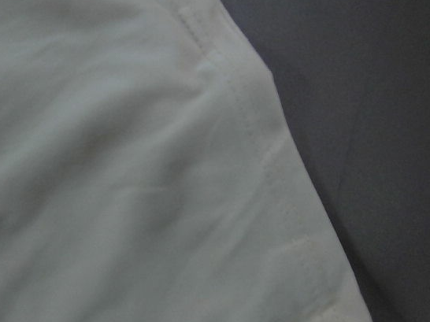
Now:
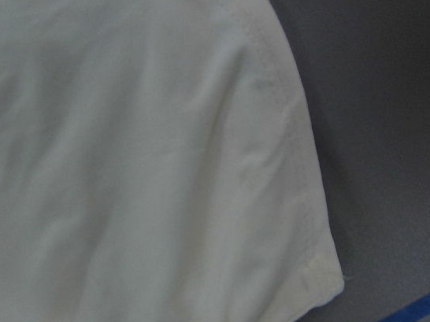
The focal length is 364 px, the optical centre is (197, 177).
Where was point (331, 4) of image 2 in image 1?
[425, 167]
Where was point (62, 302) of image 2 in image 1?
out of view
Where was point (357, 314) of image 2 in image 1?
out of view
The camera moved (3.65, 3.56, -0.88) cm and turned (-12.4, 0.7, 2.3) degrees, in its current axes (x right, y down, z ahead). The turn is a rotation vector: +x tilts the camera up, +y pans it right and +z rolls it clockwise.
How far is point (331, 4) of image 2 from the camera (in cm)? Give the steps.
Match in image 1: (425, 167)
Lens distortion: small
Corrected for the turn = (425, 167) rotated by (12.4, -0.7, -2.3) degrees = (424, 77)
Disparity in x = 424 - 331 = 93 px
Pixels from centre = 424 - 197 = 227 px
Depth = (focal length · move right - pixels from centre · move ahead) / disparity = (364 · 3.65 - 227 · (-0.88)) / 93 = (1328.6 - (-199.76)) / 93 = 1528.36 / 93 = 16.4 cm
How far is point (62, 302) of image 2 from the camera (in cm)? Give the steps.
Match in image 1: out of view, so can't triangulate
Depth by eye ≈ 18.5 cm
